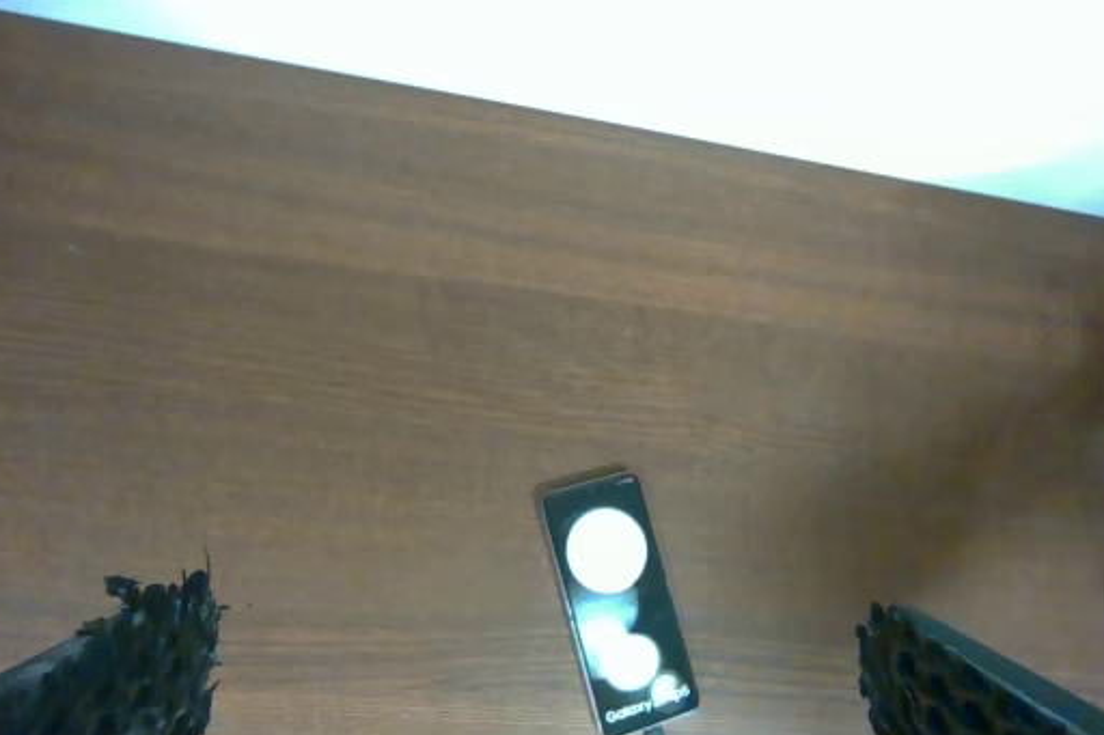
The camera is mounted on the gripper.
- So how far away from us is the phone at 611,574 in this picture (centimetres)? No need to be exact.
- 47 cm.
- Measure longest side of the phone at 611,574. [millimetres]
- 166 mm.
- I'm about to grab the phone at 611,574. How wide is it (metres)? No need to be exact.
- 0.07 m.
